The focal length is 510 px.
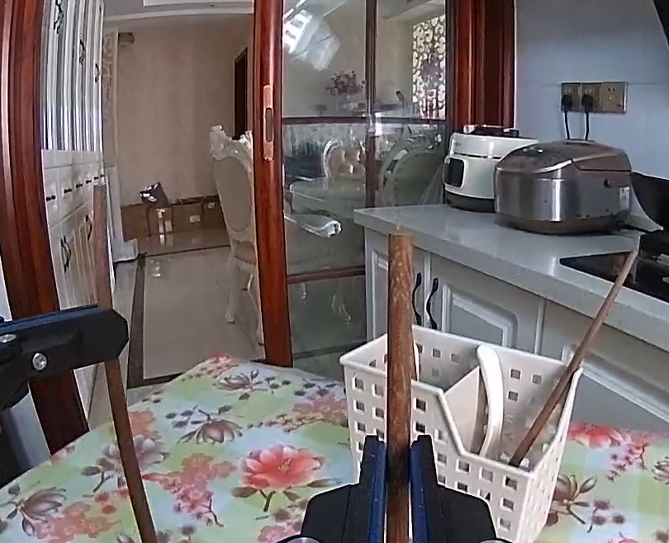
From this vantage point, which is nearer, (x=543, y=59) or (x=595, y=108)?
(x=595, y=108)

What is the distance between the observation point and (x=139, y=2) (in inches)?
158.28

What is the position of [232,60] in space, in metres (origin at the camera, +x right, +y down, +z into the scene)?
(-1.271, -2.550, 5.720)

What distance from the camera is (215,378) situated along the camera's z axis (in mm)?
660

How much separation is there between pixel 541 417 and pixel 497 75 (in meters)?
1.56

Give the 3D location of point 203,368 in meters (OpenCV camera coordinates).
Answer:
(-0.184, 0.131, 0.686)

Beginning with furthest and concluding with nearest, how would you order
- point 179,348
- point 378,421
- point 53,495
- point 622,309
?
point 179,348 > point 622,309 > point 53,495 > point 378,421

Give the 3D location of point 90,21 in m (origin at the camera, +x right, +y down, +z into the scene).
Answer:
(-1.529, -1.557, 2.615)

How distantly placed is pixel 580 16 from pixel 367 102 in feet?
2.41

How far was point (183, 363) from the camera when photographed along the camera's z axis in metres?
2.44

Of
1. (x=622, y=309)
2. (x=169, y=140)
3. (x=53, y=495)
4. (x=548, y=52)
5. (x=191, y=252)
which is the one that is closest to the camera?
(x=53, y=495)

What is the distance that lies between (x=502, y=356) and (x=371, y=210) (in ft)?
3.88

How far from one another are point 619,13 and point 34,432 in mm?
2080

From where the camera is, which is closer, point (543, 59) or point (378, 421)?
point (378, 421)

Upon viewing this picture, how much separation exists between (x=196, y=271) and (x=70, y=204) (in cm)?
216.1

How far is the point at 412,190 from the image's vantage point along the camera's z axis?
5.766 ft

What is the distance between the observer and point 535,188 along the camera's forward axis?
3.446 ft

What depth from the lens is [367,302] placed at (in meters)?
1.55

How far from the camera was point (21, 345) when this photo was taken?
139 millimetres

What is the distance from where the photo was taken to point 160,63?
5376 mm

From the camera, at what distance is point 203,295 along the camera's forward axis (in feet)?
11.71

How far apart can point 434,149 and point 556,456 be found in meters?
1.55

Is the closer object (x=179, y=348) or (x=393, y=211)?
(x=393, y=211)
